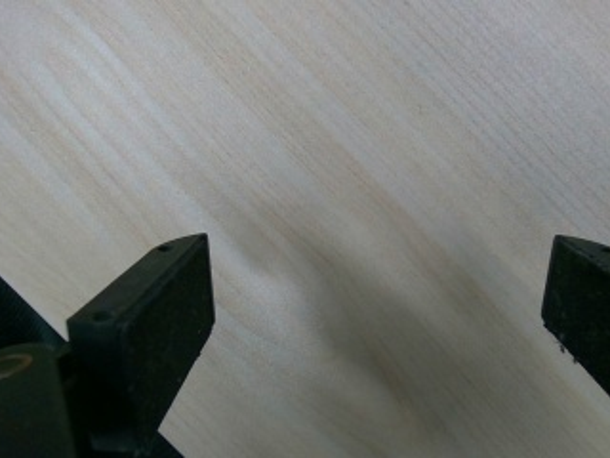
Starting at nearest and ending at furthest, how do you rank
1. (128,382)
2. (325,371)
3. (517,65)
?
(128,382) < (517,65) < (325,371)

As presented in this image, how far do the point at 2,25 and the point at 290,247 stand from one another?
107 millimetres

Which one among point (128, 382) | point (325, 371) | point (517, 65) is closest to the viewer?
point (128, 382)

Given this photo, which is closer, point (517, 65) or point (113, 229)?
point (517, 65)

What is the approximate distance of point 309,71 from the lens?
4.61 inches

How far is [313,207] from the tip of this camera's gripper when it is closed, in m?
0.03

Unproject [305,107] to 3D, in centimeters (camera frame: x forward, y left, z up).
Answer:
(11.9, 0.0, 3.5)

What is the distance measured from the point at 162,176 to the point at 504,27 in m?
0.11

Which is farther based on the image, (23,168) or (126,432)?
(23,168)

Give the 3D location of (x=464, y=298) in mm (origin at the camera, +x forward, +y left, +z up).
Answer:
(119, -47, -21)

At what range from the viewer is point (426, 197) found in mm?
117

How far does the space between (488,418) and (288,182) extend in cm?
9.5

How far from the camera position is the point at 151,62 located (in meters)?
0.12

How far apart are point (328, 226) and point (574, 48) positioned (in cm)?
8.3

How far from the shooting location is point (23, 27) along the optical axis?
0.13 meters

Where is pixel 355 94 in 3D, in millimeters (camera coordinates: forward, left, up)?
(116, -14, 38)

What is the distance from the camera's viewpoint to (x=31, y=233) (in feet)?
0.45

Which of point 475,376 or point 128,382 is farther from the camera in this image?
point 475,376

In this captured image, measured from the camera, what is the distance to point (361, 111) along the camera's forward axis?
11.6cm

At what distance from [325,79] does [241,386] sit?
3.83 inches

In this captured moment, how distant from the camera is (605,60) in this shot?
0.342 ft

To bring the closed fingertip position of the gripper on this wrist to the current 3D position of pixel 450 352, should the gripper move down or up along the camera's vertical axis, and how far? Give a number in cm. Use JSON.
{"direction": "down", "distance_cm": 2.9}

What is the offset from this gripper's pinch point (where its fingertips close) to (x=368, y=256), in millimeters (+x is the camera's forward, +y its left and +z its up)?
(10, 0, 0)

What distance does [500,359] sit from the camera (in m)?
0.12

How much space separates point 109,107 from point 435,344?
12.0cm

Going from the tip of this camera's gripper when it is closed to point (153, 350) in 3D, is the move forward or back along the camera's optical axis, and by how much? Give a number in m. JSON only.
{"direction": "back", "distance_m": 0.039}

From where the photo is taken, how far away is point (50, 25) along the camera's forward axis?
0.13 meters
